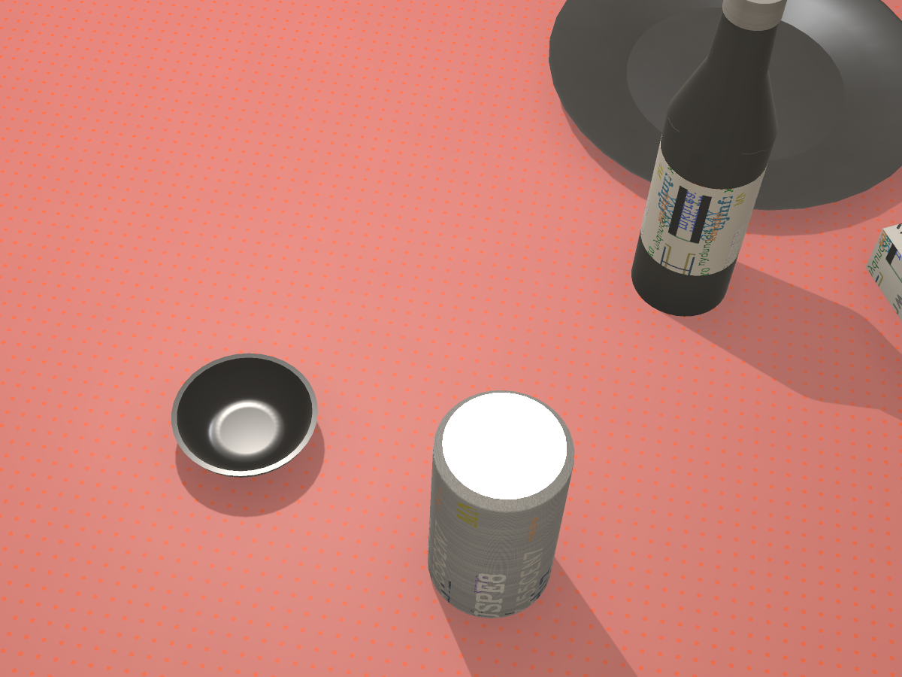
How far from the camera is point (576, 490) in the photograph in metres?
0.778

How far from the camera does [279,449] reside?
78.1 centimetres

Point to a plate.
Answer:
(810, 77)

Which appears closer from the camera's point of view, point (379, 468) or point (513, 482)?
point (513, 482)

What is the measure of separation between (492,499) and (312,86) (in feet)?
1.376

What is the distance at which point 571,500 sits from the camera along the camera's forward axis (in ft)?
2.540

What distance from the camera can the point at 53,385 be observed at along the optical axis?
80.6cm

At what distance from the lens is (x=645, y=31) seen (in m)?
0.994

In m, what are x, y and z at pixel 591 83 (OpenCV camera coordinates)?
(0.095, -0.173, 0.950)

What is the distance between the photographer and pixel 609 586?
74.5 centimetres

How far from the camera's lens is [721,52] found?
70.6 cm

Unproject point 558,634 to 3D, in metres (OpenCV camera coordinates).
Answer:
(0.056, 0.153, 0.727)

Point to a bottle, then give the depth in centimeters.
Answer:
[710, 165], 74.5 centimeters

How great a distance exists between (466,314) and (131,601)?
25.9cm

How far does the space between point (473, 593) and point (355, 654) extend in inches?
2.74

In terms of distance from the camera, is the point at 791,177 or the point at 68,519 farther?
the point at 791,177

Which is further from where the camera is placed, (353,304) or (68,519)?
(353,304)

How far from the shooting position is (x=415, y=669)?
2.341 ft

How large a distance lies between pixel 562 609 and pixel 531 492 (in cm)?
12.5
